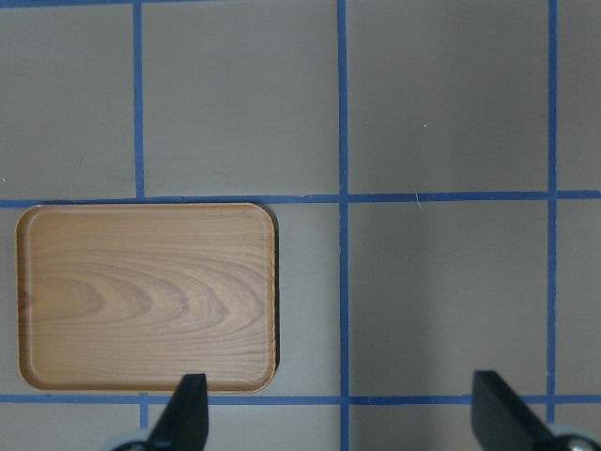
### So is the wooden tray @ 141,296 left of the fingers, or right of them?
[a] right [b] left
b

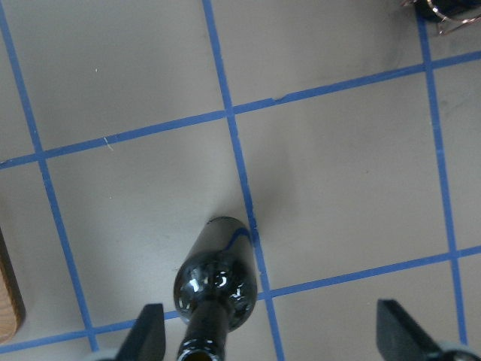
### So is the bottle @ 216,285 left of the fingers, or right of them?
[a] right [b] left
b

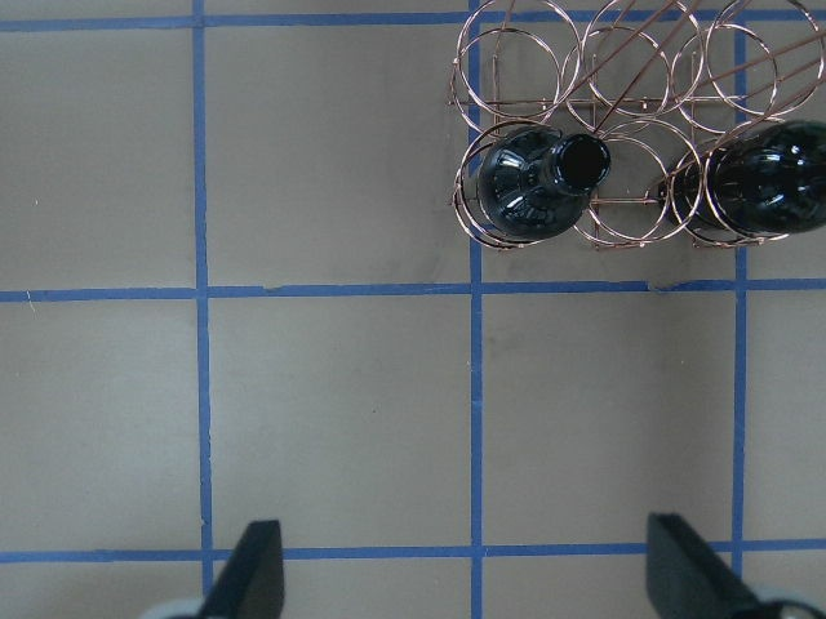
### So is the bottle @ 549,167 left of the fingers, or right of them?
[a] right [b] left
a

